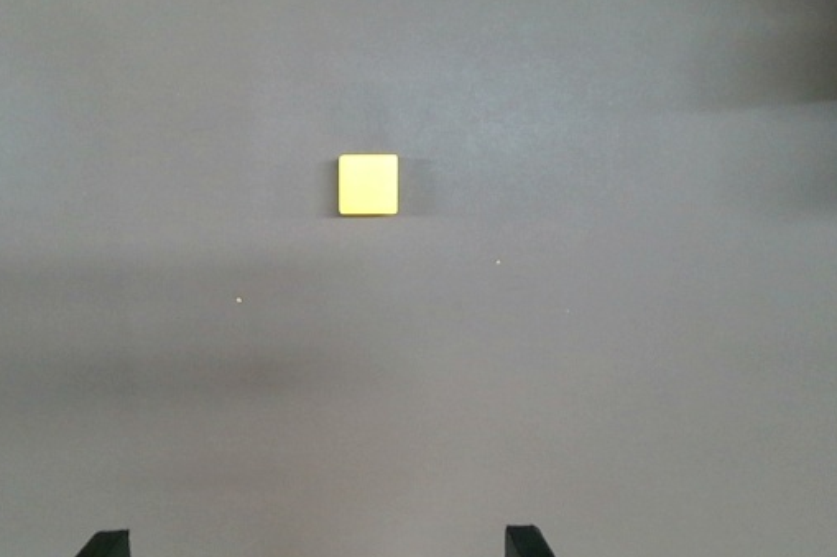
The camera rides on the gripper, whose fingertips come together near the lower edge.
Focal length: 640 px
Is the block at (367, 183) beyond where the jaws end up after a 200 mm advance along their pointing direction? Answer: Yes.
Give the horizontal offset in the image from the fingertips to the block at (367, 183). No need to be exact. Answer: Right: 20 mm.
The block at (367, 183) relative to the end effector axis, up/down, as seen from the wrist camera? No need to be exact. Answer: Up: 122 mm.
